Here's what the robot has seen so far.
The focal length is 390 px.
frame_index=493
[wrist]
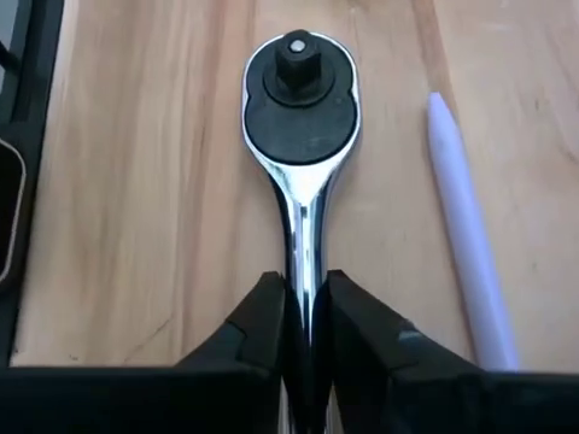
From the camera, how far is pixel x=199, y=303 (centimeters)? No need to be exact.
about 11 centimetres
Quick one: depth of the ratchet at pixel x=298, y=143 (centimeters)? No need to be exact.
about 10 centimetres
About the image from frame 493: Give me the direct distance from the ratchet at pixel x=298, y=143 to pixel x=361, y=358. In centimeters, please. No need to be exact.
about 5 centimetres
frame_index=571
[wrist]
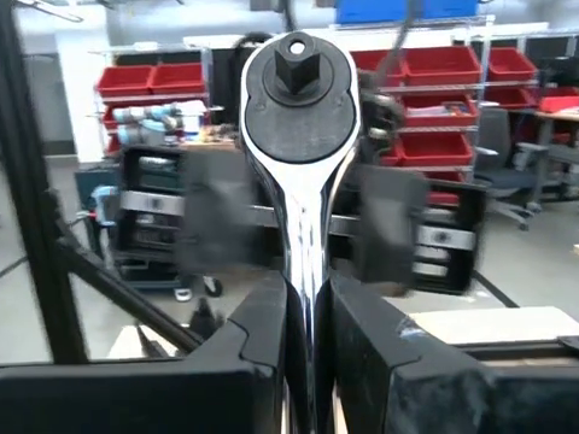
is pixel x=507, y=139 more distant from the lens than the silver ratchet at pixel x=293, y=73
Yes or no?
yes
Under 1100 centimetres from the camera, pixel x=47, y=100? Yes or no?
yes
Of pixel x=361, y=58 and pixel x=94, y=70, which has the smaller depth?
pixel x=361, y=58
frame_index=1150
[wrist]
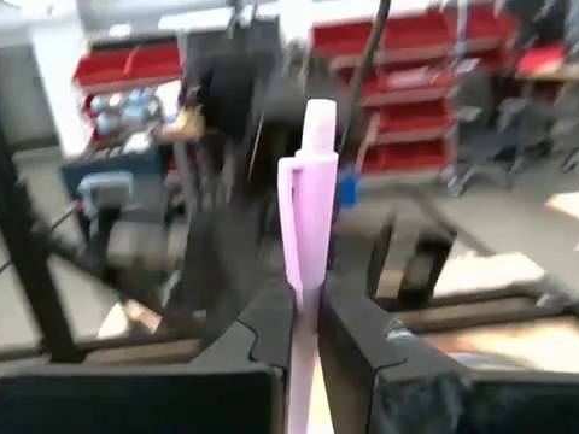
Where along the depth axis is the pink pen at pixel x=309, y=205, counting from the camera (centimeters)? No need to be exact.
about 9 centimetres
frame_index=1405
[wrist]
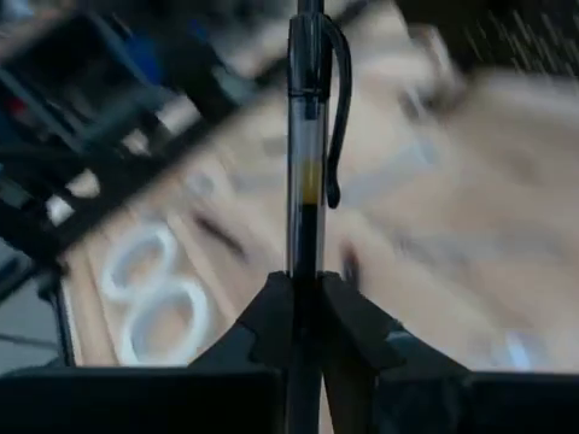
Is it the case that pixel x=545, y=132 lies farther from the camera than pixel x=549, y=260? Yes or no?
yes
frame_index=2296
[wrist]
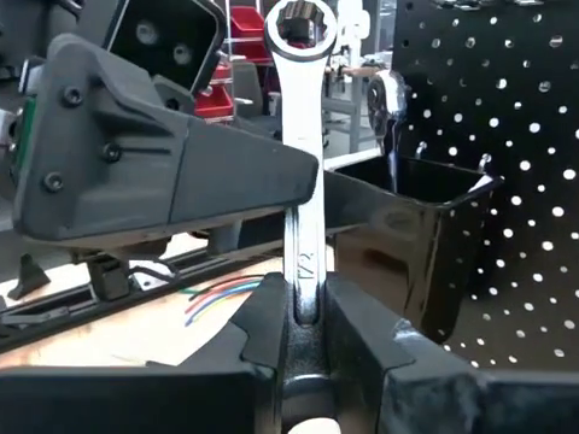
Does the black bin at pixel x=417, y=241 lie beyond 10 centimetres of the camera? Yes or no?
yes
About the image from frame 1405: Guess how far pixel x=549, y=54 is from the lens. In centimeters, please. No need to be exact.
about 39 centimetres
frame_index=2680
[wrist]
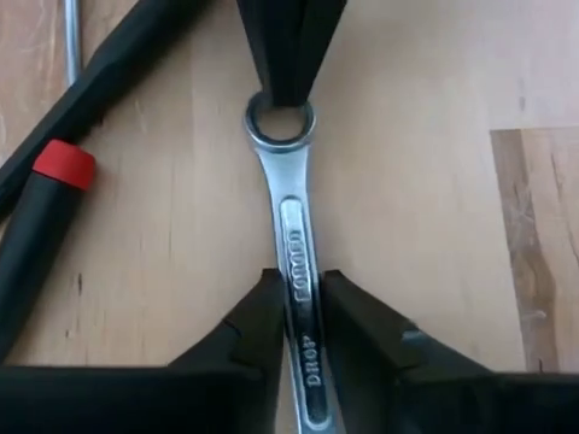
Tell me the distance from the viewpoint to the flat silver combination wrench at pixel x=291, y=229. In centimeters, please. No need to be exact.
about 10 centimetres
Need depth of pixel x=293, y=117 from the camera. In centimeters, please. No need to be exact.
about 10 centimetres
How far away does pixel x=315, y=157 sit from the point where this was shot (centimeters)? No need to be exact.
about 10 centimetres
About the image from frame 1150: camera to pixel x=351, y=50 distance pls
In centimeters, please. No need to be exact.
about 315 centimetres
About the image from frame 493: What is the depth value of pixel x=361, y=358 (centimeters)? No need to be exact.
about 7 centimetres
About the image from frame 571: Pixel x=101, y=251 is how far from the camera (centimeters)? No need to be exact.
about 241 centimetres
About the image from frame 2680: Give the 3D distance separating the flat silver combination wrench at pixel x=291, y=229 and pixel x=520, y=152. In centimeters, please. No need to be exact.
about 6 centimetres
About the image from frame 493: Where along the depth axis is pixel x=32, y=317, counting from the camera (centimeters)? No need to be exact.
about 11 centimetres
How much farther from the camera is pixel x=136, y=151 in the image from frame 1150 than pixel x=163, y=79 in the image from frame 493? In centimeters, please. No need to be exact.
208 centimetres
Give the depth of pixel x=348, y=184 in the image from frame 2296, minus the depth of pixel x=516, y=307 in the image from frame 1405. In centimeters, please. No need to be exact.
-5 centimetres
